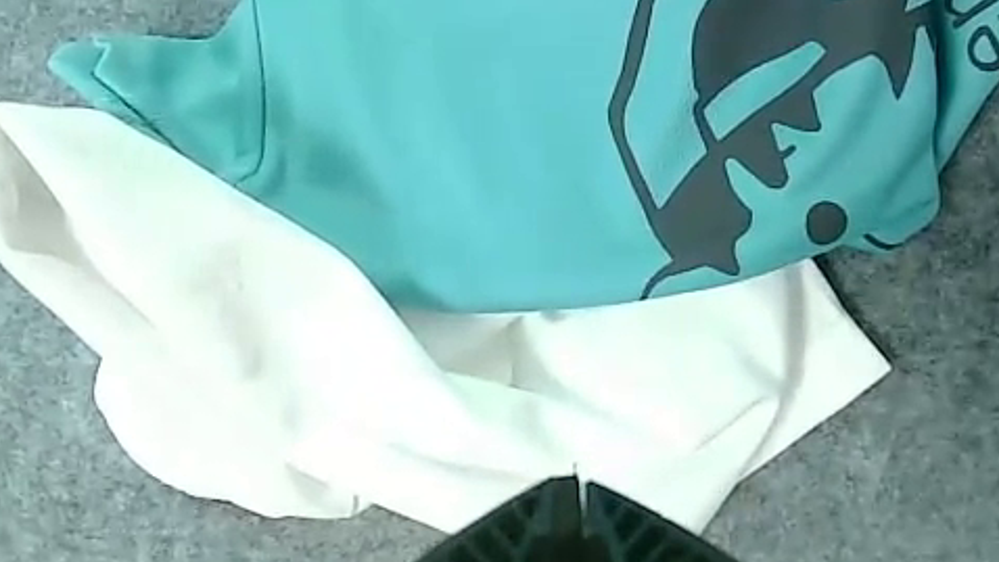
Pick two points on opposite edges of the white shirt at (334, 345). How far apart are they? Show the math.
Real size: about 17.6 cm
Edges: (14, 279), (792, 441)
Apparent size = sqrt((792 - 14)^2 + (441 - 279)^2) = 795 px
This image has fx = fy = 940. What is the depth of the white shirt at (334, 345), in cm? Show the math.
Depth = focal length * real size / apparent size = 940 * 17.6 / 795 = 20.8 cm
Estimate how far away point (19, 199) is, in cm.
18.2
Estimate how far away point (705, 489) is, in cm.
22.0
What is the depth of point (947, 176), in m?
0.237
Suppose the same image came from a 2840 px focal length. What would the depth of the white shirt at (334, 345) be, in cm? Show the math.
Depth = focal length * real size / apparent size = 2840 * 17.6 / 795 = 62.9 cm
